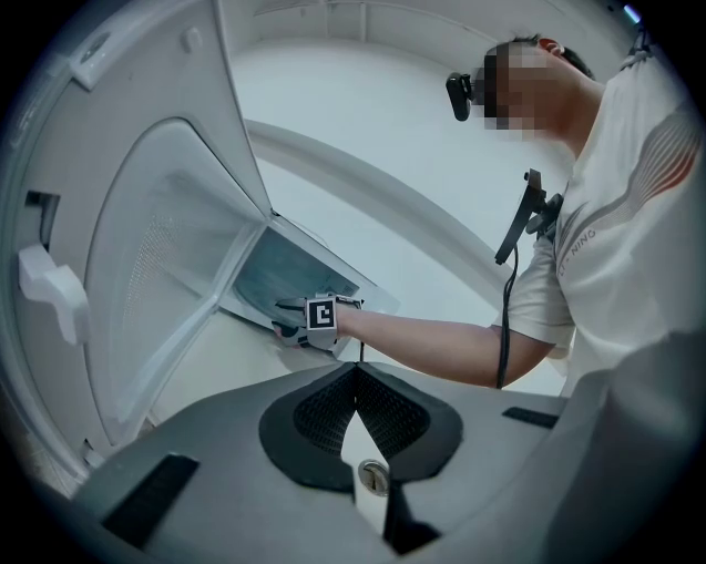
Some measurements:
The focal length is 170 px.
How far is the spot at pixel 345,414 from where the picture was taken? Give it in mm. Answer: 92 millimetres.
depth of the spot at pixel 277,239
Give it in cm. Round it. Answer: 34 centimetres.
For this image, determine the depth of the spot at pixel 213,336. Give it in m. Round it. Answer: 0.25 metres.
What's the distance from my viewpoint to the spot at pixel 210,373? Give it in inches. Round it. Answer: 7 inches.
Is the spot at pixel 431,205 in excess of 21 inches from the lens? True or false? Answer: True.
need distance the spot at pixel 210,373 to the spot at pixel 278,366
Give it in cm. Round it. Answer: 14 centimetres.
